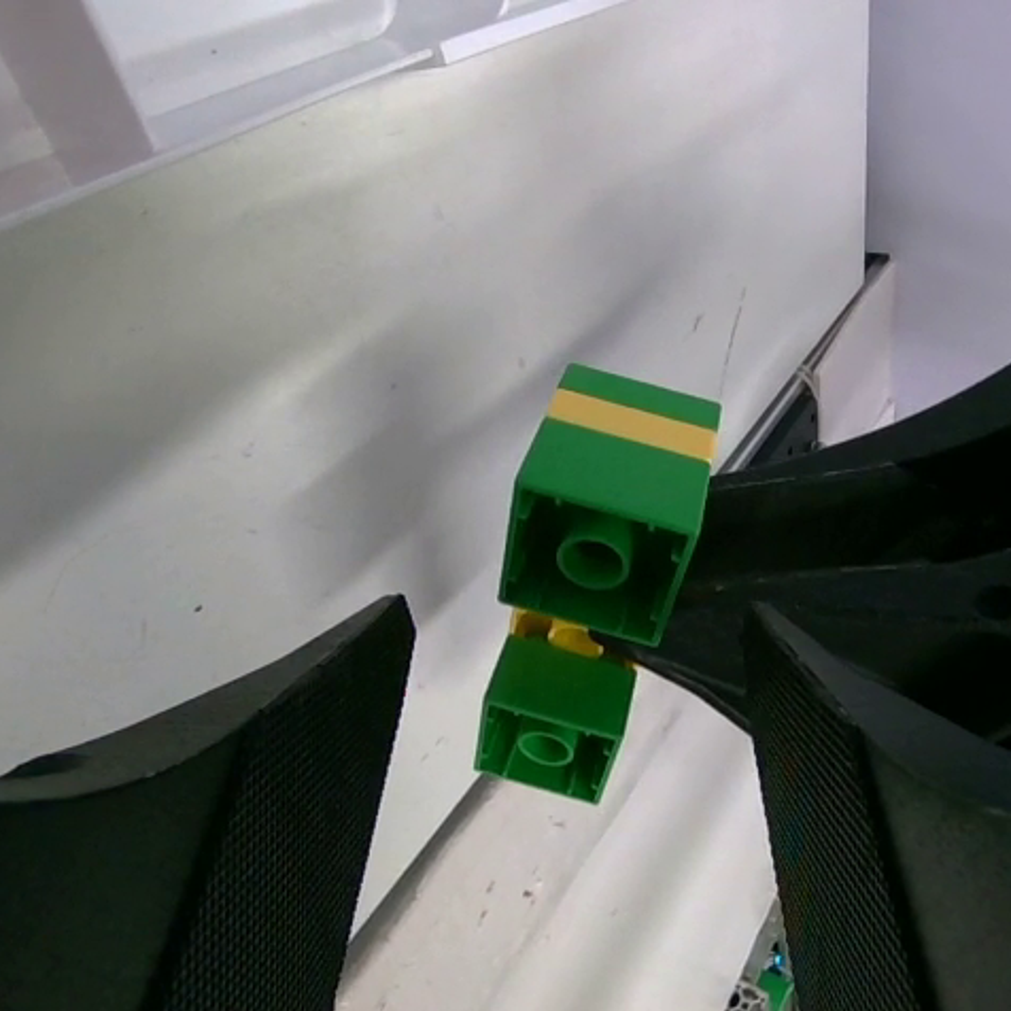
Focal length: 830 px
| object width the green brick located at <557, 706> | 30 millimetres |
